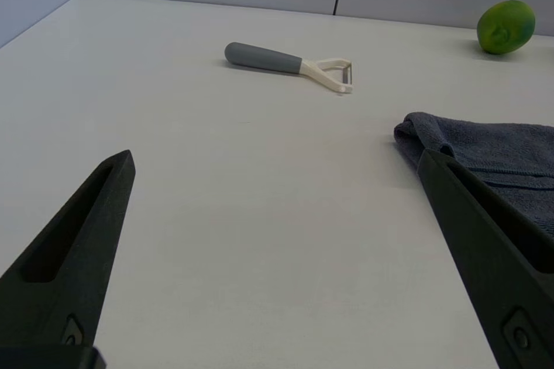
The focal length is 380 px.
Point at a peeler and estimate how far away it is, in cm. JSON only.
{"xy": [248, 55], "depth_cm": 41.1}
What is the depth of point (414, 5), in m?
0.582
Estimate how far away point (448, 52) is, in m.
0.504
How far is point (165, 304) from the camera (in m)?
0.199
